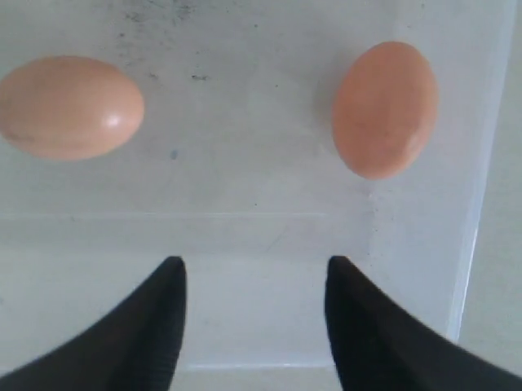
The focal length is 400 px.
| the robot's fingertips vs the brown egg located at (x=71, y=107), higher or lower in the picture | lower |
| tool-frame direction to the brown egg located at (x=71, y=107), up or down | up |
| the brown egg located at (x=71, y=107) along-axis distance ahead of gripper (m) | 0.044 |
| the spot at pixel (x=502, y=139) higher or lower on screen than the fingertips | higher |
